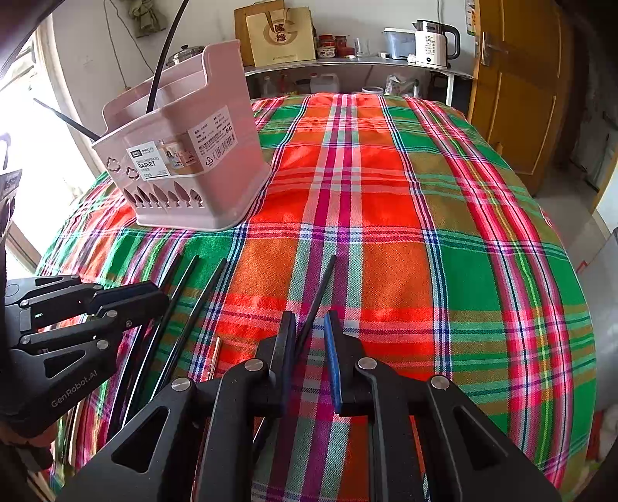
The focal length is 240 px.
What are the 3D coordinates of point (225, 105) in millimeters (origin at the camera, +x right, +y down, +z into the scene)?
(-59, -111, 138)

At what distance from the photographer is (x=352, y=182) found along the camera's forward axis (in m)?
0.196

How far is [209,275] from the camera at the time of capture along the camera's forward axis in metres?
0.158

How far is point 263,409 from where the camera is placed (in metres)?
0.064

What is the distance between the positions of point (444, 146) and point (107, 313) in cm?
35.5

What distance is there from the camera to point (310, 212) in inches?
6.99

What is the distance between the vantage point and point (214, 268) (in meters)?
0.162

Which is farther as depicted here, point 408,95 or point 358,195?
point 408,95

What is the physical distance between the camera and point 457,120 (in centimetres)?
28.8

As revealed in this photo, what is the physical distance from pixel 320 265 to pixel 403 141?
0.662ft

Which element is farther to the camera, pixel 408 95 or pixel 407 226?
pixel 408 95

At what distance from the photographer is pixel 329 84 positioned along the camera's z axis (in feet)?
3.497

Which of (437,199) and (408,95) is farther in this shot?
(408,95)

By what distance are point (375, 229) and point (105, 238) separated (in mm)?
296

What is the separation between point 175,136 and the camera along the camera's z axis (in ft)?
0.391

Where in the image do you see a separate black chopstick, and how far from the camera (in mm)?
(321, 294), 138 mm

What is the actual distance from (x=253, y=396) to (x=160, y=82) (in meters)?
0.284

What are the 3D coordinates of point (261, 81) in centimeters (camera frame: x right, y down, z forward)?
(-26.2, -101.4, 105.8)
